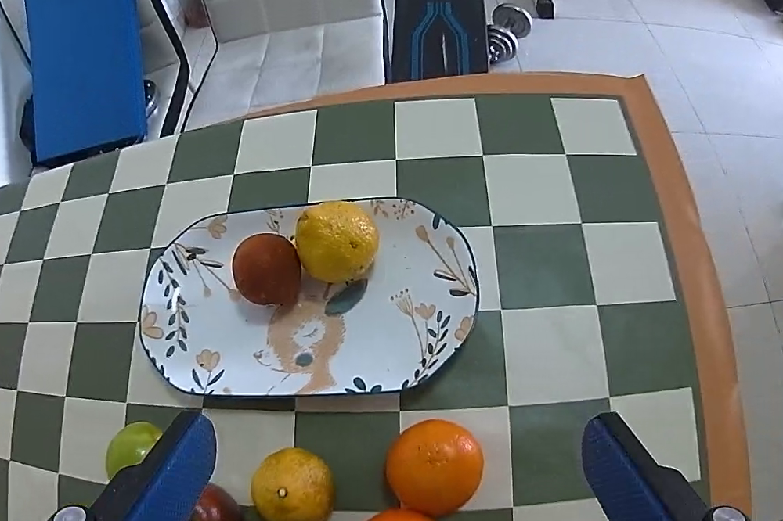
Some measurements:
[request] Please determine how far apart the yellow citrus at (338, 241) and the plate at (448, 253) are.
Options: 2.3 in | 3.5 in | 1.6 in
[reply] 3.5 in
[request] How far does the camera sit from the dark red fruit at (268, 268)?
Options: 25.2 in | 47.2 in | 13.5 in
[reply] 13.5 in
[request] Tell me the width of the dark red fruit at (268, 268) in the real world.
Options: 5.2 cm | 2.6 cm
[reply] 5.2 cm
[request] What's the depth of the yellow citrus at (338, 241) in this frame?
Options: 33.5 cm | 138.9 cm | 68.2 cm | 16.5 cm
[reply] 33.5 cm
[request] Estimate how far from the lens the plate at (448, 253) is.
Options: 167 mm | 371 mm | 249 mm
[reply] 371 mm
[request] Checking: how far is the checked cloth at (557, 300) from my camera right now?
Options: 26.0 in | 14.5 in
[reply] 14.5 in
